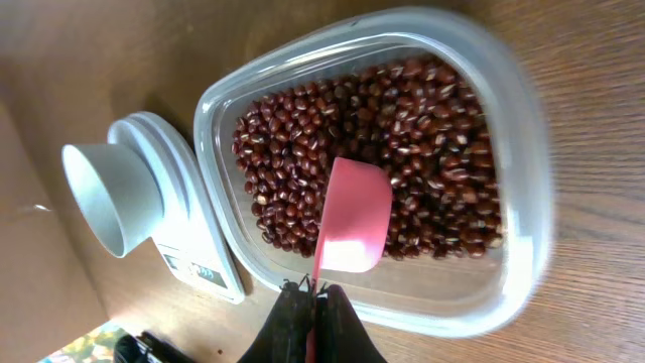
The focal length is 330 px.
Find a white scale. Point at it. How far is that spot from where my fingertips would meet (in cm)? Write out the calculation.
Where the fingertips would meet: pixel (318, 301), depth ~ 9.5 cm
White scale: pixel (186, 236), depth ~ 35.4 cm
Forward = object depth - fingertip depth = 35.4 - 9.5 = 25.9 cm
Right of the fingertips ~ -14.4 cm
Down from the fingertips ~ 2.5 cm
Straight-line distance = sqrt(forward**2 + right**2 + down**2) = sqrt(25.9**2 + (-14.4)**2 + 2.5**2) = 29.7 cm
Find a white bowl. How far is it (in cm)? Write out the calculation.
Pixel: (113, 186)
Edges: (92, 144), (141, 242)
Size in pixels = sqrt((141 - 92)**2 + (242 - 144)**2) = 110 px
Real size ~ 10.1 cm
Depth = focal length * real size / size in pixels = 330 * 10.1 / 110 = 30.3 cm
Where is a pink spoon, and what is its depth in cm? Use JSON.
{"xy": [366, 185], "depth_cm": 13.2}
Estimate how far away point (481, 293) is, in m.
0.12
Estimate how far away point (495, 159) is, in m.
0.12
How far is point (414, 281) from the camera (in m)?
0.15
